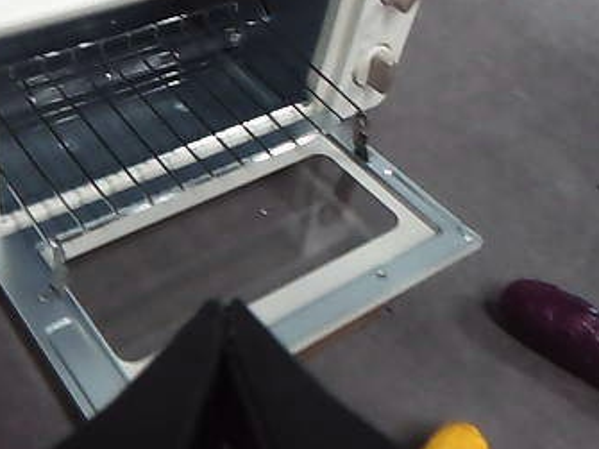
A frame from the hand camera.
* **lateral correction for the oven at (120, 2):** Left.
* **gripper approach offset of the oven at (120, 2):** 330mm.
